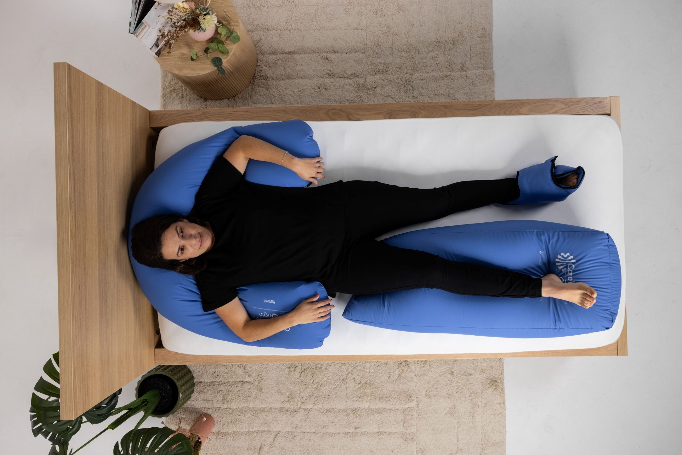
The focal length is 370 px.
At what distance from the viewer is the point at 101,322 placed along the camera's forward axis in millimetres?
1392

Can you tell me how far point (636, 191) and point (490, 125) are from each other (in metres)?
1.11

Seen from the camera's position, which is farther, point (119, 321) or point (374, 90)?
point (374, 90)

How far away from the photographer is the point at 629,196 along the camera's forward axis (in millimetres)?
2059

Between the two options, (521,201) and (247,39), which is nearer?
(521,201)

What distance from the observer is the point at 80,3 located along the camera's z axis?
7.32 ft

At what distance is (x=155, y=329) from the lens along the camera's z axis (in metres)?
1.77

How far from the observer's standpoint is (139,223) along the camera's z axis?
1.42m

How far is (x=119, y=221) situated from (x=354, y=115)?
1116 mm

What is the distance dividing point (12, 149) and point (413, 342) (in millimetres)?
2456

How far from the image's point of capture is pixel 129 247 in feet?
4.98

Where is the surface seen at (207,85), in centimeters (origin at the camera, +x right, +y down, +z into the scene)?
(-69, -74, 192)

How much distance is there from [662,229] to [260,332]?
2200 mm

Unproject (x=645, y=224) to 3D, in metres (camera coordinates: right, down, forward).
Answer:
(1.68, -0.02, 2.04)

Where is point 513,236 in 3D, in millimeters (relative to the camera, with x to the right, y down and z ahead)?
(687, 36, 1472)

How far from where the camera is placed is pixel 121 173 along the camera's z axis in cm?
154

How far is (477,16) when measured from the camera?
2090 millimetres

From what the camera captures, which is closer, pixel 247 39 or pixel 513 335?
pixel 513 335

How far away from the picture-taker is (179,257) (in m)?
1.32

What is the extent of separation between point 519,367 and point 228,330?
5.17 feet

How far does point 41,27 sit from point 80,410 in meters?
2.25
